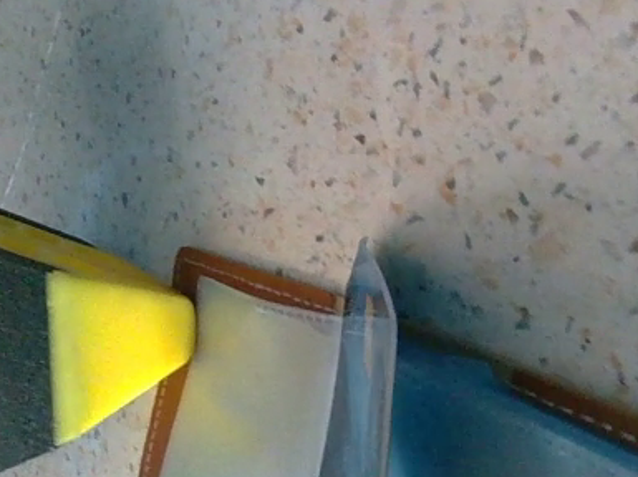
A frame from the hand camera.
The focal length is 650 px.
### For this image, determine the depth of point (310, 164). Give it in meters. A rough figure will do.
0.13

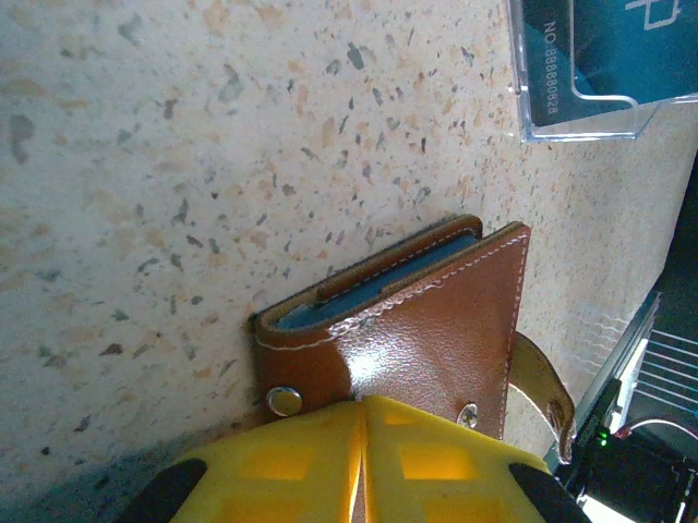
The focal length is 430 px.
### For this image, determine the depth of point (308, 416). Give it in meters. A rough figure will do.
0.08

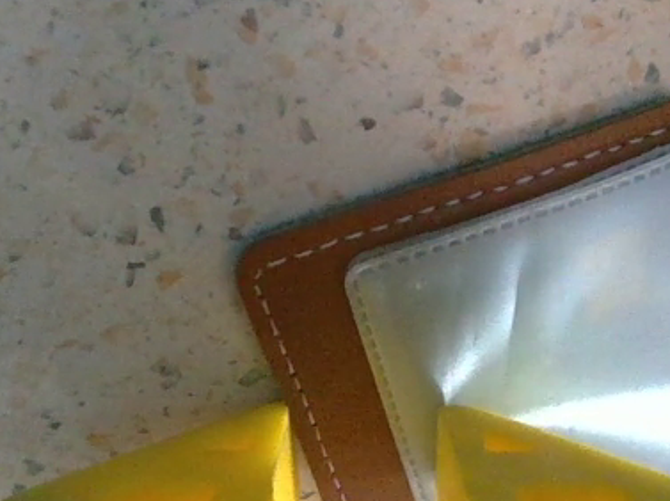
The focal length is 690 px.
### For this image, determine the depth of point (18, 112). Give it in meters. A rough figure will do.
0.07

